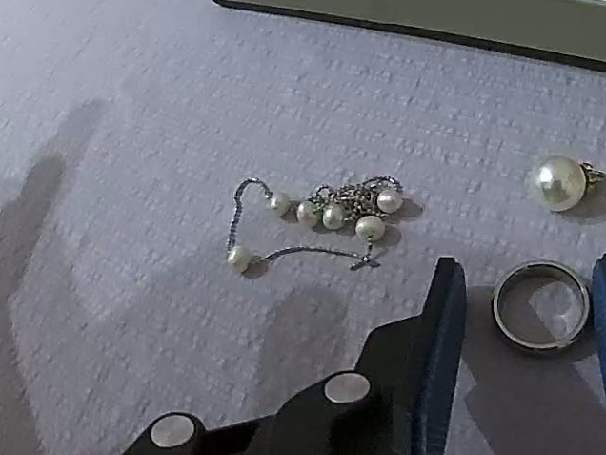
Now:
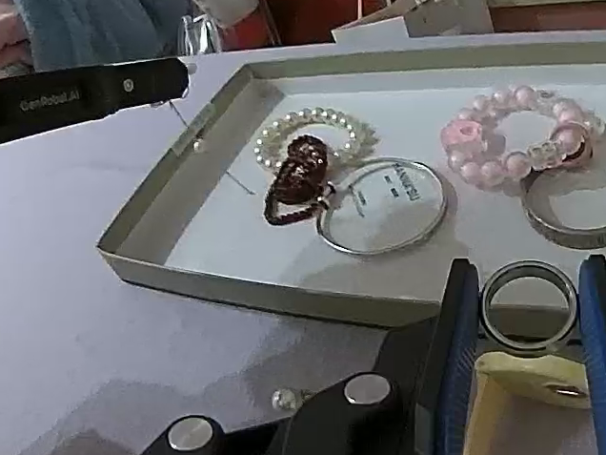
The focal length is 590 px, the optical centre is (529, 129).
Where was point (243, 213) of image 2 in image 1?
out of view
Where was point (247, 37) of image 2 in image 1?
out of view
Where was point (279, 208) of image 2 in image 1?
out of view
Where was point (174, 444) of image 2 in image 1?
on the gripper
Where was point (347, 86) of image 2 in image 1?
out of view
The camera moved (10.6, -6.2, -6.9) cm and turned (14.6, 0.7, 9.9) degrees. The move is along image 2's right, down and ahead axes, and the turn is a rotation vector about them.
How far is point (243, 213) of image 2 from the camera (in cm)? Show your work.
Same point in image 1: out of view, so can't triangulate
Depth by eye ≈ 30.6 cm
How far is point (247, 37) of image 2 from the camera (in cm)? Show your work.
Same point in image 1: out of view, so can't triangulate
Depth by eye ≈ 76.2 cm
